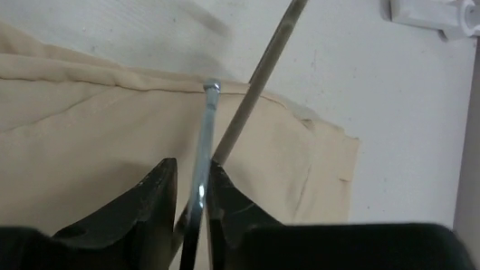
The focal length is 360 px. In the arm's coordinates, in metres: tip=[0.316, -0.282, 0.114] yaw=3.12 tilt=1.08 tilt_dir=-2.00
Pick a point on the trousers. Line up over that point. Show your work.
Trousers: pixel (53, 141)
Spot straight below the gripper: (108, 161)
Error right in the picture ~ -0.035 m
Error up in the picture ~ 0.012 m
Picture right, in the arm's axes = (cos(yaw), sin(yaw)) = (cos(3.12), sin(3.12)) = (-1.000, 0.022)
Picture up, in the arm's axes = (-sin(yaw), cos(yaw)) = (-0.022, -1.000)
Move = error right * picture right + error up * picture up = -0.035 * (-1.000, 0.022) + 0.012 * (-0.022, -1.000) = (0.035, -0.013) m
Goal = tip + move = (0.316, -0.282) + (0.035, -0.013) = (0.351, -0.295) m
Length of the move = sqrt(0.035**2 + (-0.013)**2) = 0.037 m
Already lined up (within 0.02 m)? 0.037 >= 0.02, so no
